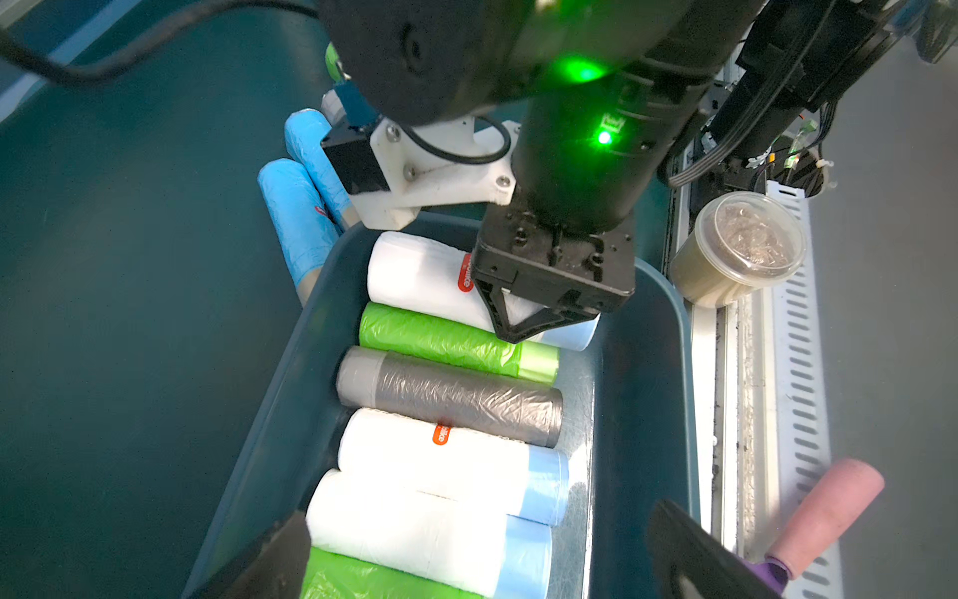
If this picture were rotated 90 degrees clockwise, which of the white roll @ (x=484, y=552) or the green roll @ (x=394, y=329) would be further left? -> the white roll
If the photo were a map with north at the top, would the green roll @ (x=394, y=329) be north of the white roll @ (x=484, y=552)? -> yes
